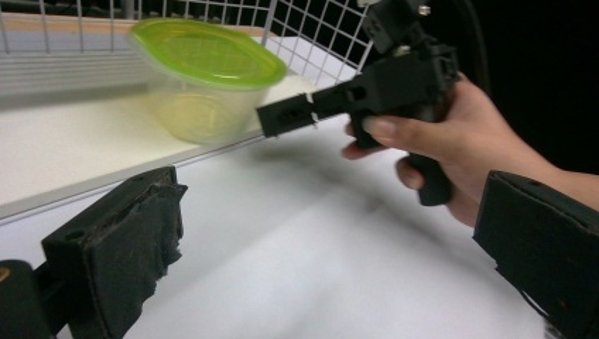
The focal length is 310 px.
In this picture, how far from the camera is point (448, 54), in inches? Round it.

around 8 inches

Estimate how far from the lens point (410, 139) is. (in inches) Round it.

around 8 inches

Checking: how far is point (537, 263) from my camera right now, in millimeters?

around 73 millimeters

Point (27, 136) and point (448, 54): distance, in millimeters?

around 264 millimeters

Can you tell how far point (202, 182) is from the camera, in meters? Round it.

around 0.22 meters

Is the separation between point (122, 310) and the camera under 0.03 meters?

no

